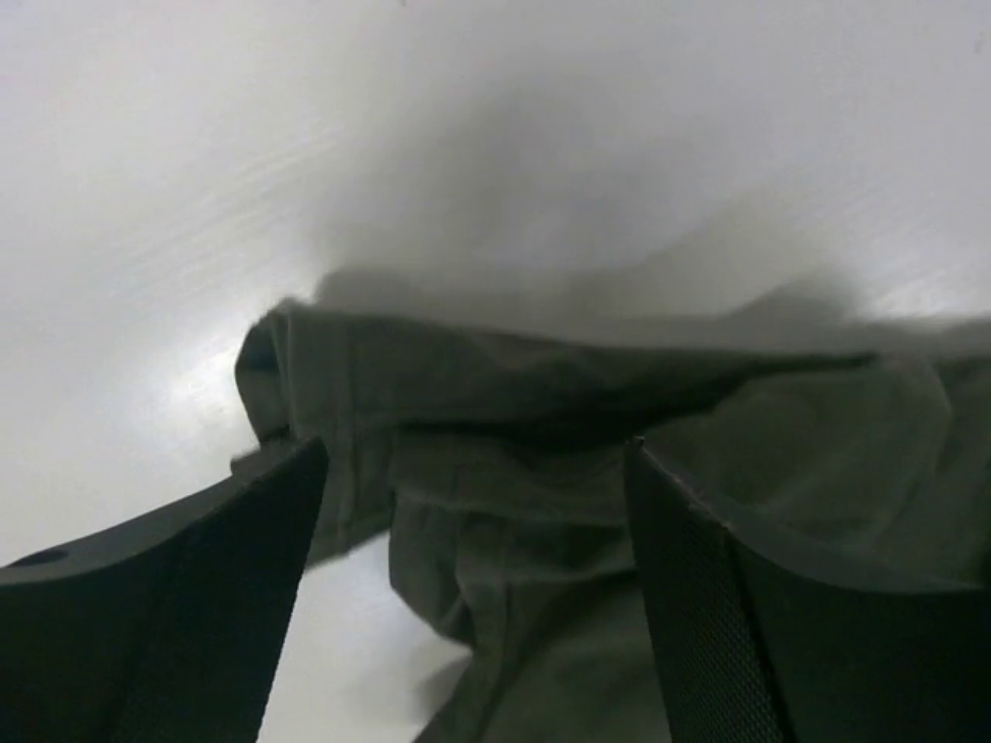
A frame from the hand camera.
how far forward along the gripper's axis is the cloth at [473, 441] relative to the finger tips
Answer in m.
Answer:
The fingertips would draw level with the cloth after a forward move of 0.049 m.
